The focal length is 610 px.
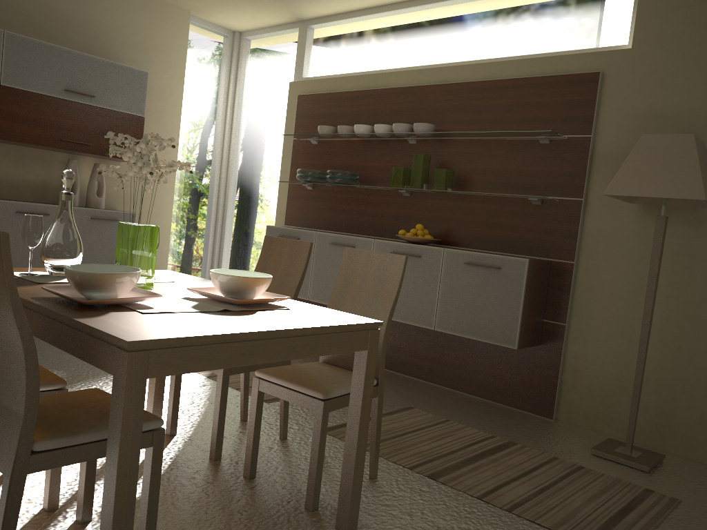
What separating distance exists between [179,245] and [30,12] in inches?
95.4

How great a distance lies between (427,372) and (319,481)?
2.36m

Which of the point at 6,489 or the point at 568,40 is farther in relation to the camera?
the point at 568,40

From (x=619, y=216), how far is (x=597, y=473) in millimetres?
1568

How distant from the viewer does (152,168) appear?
226cm

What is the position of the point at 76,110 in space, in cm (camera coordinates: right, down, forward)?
(-221, -124, 489)

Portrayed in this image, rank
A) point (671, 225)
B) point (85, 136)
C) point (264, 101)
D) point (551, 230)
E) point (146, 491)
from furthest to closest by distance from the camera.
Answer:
1. point (264, 101)
2. point (85, 136)
3. point (551, 230)
4. point (671, 225)
5. point (146, 491)

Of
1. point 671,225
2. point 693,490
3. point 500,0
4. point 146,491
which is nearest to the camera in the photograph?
point 146,491

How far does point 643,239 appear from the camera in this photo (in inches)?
146

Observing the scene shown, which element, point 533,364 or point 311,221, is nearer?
point 533,364

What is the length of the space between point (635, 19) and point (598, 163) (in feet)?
2.92

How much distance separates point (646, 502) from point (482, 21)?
343 centimetres

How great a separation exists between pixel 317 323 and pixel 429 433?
67.4 inches

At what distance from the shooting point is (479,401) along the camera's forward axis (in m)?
4.26

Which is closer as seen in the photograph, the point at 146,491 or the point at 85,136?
the point at 146,491

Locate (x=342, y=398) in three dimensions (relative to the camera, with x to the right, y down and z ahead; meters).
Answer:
(-0.05, 0.54, 2.46)

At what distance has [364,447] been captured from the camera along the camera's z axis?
2254mm

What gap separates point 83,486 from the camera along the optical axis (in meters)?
2.10

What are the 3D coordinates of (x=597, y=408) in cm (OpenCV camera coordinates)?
(154, 90, 385)

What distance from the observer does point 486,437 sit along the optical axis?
3.50 metres

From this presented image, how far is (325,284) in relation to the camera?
4890 millimetres

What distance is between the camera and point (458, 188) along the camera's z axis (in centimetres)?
451

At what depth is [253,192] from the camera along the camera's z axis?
6.27 m
